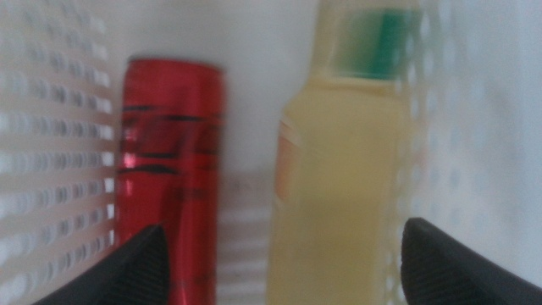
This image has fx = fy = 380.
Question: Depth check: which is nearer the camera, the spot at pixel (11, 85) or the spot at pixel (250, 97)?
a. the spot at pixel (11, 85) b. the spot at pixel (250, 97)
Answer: a.

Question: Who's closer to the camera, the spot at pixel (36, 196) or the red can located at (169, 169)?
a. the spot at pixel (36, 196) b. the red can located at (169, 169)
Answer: a.

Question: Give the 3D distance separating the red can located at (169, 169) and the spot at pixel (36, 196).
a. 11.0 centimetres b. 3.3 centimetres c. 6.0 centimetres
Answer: c.

